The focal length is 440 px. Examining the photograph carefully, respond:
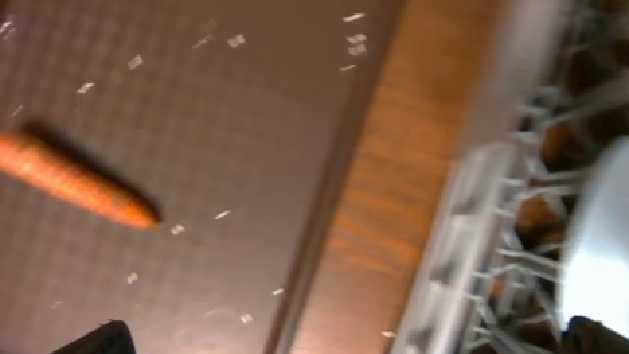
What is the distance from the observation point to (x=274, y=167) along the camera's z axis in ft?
1.05

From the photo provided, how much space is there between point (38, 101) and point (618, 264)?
39.3 cm

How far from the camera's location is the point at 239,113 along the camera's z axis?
326 mm

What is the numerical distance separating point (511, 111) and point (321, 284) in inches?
6.93

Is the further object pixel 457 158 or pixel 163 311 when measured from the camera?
pixel 163 311

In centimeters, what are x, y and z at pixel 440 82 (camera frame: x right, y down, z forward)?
(9.1, -6.8, 31.5)

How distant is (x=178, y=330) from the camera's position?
32.0 centimetres

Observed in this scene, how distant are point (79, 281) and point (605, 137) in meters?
0.39

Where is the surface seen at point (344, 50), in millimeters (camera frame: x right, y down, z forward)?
(22, -92, 321)

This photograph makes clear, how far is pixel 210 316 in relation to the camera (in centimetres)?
31.8

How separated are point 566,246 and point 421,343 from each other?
125 mm

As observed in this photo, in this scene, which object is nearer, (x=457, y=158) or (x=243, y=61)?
(x=457, y=158)

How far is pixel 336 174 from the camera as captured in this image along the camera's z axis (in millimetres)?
315

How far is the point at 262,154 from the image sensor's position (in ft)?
1.06

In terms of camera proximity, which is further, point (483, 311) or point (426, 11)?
point (426, 11)

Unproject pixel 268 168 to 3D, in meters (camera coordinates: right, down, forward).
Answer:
(-0.033, -0.006, 0.321)

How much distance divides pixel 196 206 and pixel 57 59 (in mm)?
157

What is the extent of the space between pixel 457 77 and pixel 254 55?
14.9cm

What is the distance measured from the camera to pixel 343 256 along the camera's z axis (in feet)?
1.03

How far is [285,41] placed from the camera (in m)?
0.33

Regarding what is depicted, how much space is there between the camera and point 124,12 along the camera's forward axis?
0.34 meters
